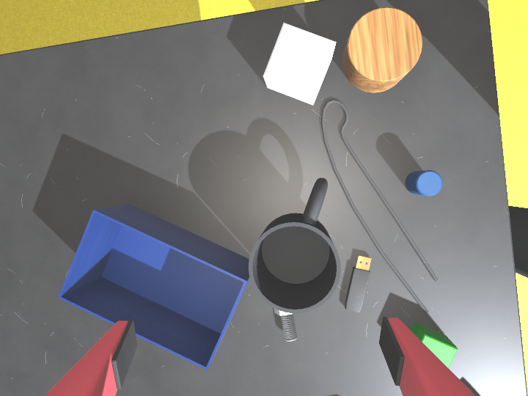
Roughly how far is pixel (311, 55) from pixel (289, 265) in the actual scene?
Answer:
Approx. 0.18 metres.
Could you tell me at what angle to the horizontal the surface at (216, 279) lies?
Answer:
Approx. 0 deg.
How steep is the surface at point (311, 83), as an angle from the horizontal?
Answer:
Approx. 0 deg.
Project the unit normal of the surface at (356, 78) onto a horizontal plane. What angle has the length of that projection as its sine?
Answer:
Approx. 90 deg.
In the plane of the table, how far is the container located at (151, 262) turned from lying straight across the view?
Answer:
Approx. 24 deg.
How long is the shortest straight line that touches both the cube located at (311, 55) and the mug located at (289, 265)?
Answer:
Approx. 0.07 metres.
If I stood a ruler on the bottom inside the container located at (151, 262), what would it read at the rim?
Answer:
Approx. 0.07 metres.
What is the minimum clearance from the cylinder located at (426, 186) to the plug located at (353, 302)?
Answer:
Approx. 0.07 metres.
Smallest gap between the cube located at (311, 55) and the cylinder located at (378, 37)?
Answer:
Approx. 0.01 metres.
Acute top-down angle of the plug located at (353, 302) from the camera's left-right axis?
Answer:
Approx. 78 deg.
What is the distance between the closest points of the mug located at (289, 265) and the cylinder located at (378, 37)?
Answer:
Approx. 0.09 metres.
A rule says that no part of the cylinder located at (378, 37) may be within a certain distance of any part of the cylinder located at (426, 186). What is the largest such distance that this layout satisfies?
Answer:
Approx. 0.08 metres.
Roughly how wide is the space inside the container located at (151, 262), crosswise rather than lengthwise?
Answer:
Approx. 0.08 metres.
